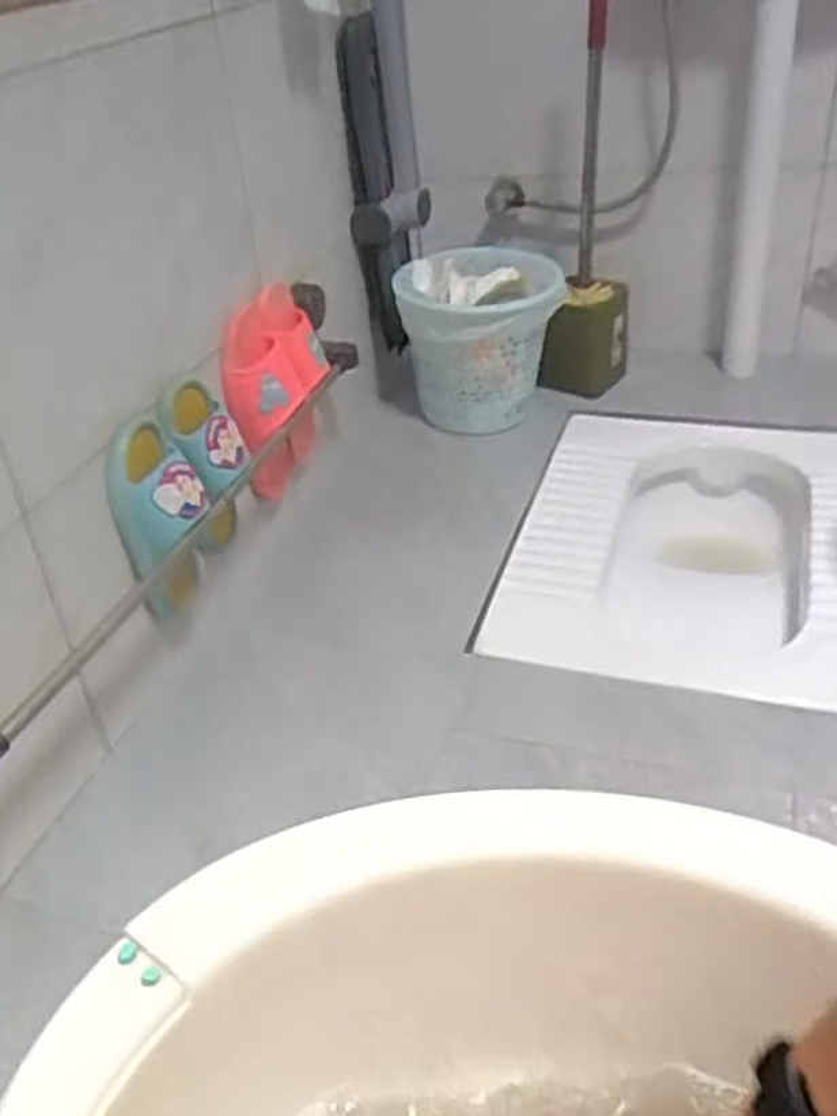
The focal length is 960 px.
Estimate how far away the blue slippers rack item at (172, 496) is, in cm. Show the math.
Opposite edges: (176, 383), (176, 616)
Physical size ≈ 23.2 cm
Size in the image = 616 - 383 = 233 px
Distance = focal length · physical size / size in the image = 960 · 23.2 / 233 = 95.6 cm
